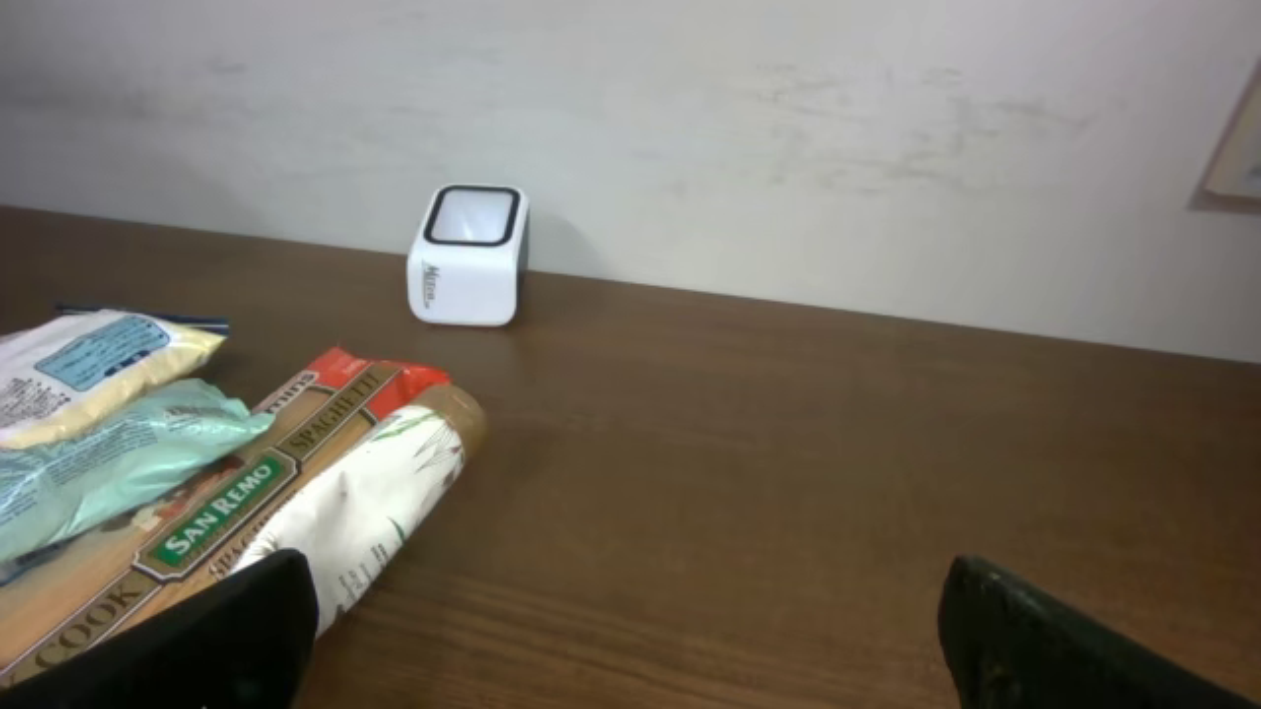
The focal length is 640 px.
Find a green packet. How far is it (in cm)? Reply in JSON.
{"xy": [75, 481], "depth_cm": 27.5}
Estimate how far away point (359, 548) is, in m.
0.290
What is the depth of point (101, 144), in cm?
69.3
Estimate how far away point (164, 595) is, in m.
0.255
